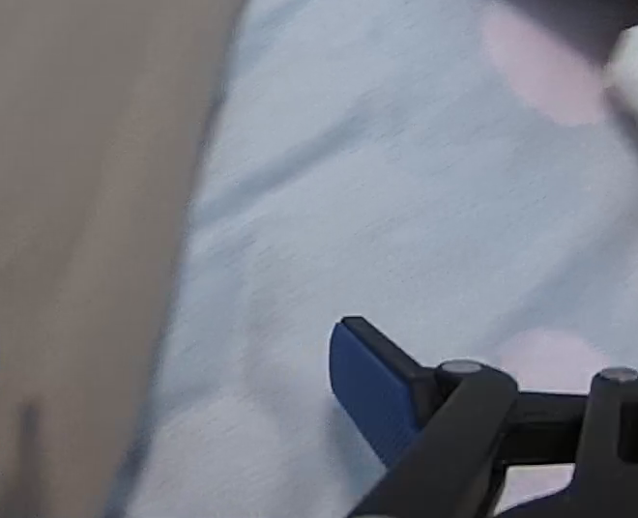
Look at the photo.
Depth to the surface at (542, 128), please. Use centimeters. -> 25.2 centimeters
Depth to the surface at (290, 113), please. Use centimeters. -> 23.4 centimeters
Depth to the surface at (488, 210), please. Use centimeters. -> 23.6 centimeters
